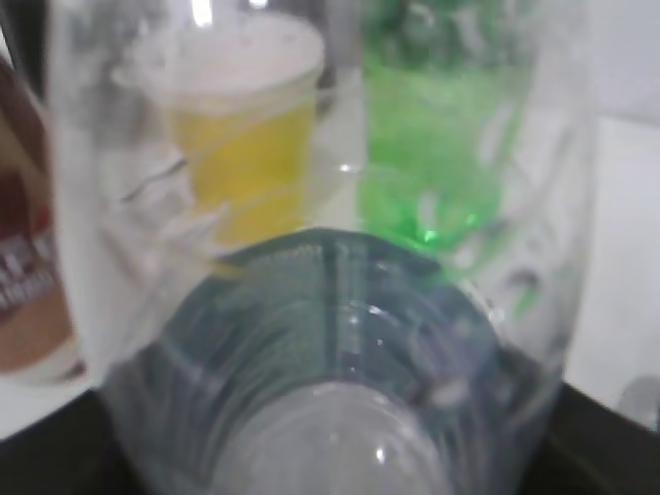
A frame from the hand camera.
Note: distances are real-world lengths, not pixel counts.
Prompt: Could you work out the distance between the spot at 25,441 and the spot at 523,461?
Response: approx. 6.4 cm

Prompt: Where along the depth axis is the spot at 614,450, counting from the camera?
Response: approx. 6.2 cm

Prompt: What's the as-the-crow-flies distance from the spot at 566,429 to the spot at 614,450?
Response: approx. 0.6 cm

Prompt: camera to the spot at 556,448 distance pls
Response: approx. 6.3 cm

